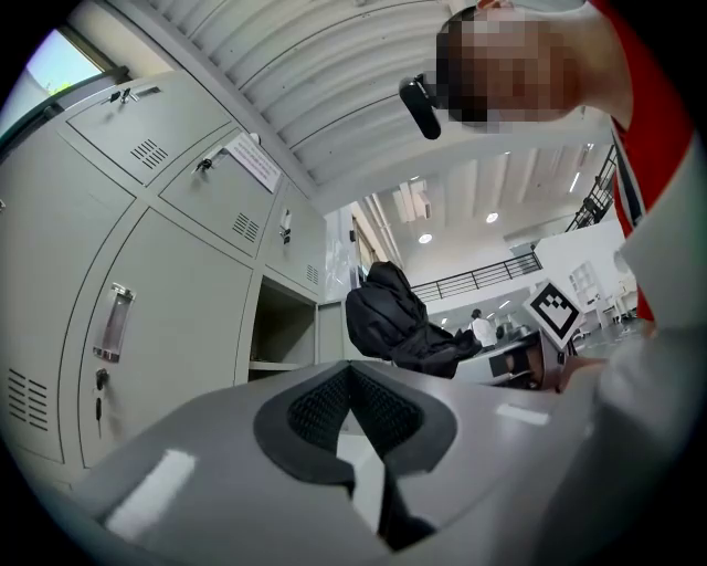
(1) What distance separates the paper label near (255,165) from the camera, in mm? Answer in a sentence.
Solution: Measured from the camera, the paper label near (255,165) is 441 mm away.
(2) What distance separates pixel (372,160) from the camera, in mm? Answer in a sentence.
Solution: Measured from the camera, pixel (372,160) is 1496 mm away.
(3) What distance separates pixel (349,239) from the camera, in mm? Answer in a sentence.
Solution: Measured from the camera, pixel (349,239) is 2758 mm away.
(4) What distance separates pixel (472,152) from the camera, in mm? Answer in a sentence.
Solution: Measured from the camera, pixel (472,152) is 1157 mm away.
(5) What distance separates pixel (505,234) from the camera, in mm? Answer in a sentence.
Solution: Measured from the camera, pixel (505,234) is 5167 mm away.
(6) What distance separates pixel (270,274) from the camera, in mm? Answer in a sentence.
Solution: Measured from the camera, pixel (270,274) is 419 mm away.
